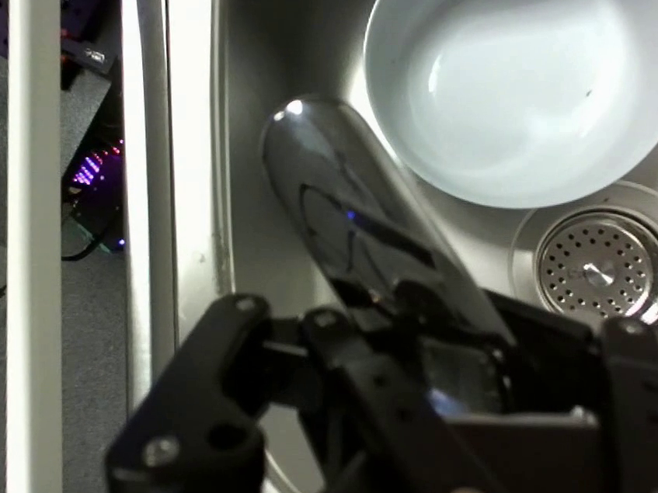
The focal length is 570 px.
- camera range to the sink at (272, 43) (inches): 13.7
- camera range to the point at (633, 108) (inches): 13.8
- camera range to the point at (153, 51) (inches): 11.3
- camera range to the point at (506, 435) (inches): 3.7
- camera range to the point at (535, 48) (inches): 15.1
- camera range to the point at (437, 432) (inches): 3.2
